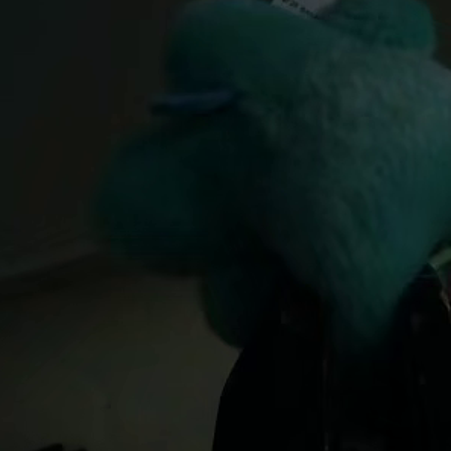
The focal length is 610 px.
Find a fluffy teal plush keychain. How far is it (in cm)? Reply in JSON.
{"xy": [316, 152], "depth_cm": 8.5}
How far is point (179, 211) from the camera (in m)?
0.101
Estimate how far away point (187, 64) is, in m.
0.108
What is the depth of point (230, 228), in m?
0.099
